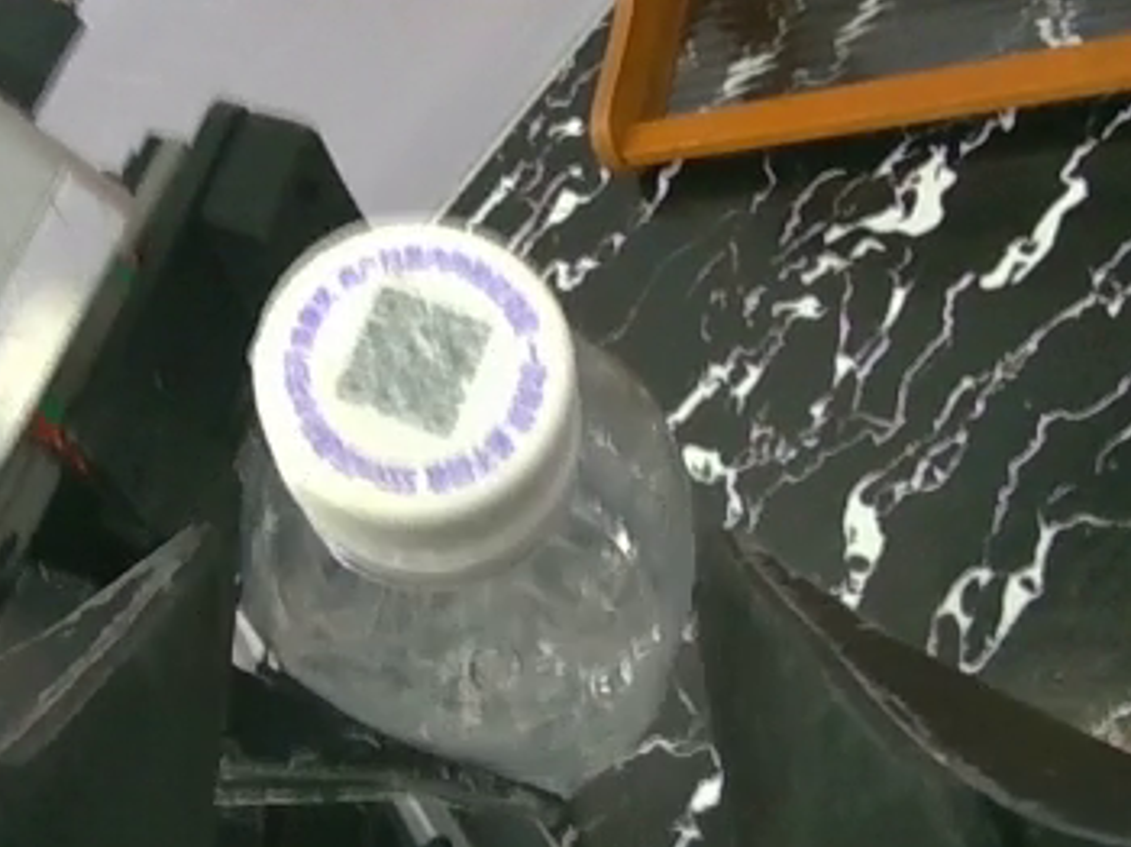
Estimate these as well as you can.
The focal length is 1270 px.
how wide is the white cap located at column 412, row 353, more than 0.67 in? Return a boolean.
true
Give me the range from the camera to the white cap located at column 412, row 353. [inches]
4.3 in
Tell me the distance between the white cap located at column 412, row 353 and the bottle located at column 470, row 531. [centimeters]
1.6 cm
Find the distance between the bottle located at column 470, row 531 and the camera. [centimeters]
10.9 cm
